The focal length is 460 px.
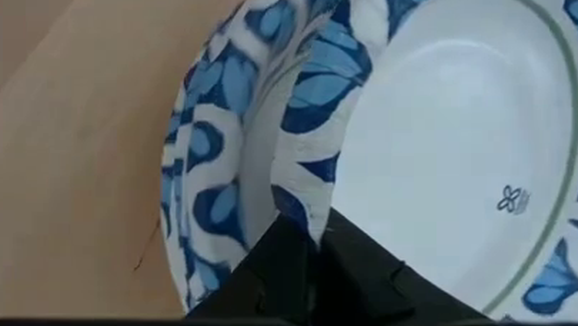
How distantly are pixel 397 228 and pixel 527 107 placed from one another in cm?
6.4

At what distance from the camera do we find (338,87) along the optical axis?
9.0 cm

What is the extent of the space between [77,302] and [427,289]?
0.458 feet

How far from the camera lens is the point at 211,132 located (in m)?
0.119

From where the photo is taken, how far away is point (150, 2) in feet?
0.628

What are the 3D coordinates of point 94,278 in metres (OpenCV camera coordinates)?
(-0.072, 0.042, 0.168)

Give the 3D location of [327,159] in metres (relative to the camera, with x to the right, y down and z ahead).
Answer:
(0.007, -0.001, 0.090)

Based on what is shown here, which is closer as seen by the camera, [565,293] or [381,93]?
[381,93]

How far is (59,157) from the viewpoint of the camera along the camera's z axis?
0.165 metres

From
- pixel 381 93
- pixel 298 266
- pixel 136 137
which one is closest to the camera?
pixel 298 266

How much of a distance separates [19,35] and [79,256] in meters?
0.084

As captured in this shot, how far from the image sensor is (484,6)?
0.144m

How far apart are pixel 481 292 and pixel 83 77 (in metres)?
0.169

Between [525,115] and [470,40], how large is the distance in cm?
3.8

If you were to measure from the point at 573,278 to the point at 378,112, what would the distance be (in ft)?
0.335

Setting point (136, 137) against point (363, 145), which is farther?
point (136, 137)

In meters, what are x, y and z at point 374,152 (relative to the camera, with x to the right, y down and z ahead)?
(0.026, -0.003, 0.143)

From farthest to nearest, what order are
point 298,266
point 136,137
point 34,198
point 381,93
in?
point 136,137 > point 34,198 > point 381,93 > point 298,266

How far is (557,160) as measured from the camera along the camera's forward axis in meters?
0.175

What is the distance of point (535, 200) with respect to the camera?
17.6cm

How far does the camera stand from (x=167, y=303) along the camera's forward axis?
18.2cm

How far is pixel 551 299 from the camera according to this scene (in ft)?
0.578

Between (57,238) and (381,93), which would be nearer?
(381,93)
